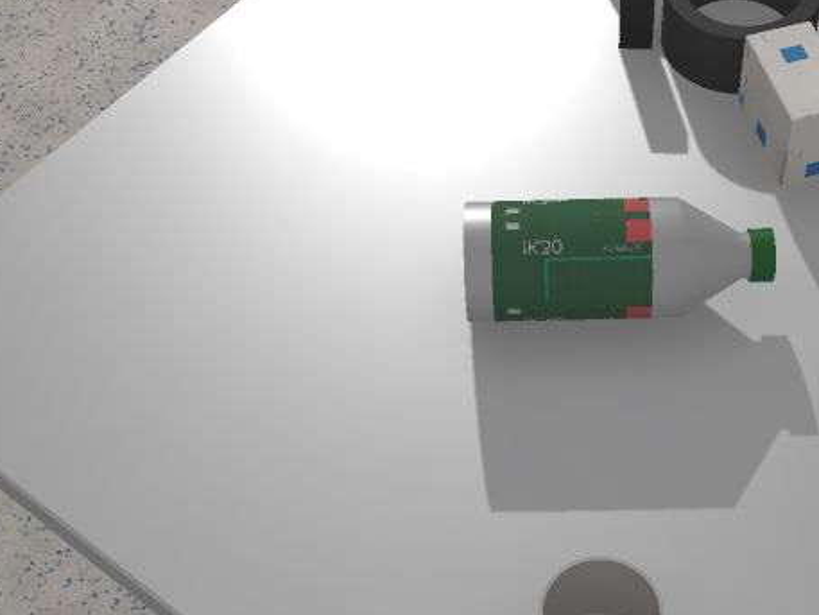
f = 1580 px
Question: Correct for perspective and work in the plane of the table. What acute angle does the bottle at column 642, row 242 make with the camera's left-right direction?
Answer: 2°

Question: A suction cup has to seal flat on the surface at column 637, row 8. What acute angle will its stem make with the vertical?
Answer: 90°

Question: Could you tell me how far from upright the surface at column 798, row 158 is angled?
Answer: 0°

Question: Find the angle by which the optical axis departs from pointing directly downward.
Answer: 37°

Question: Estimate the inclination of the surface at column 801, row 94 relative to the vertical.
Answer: 90°

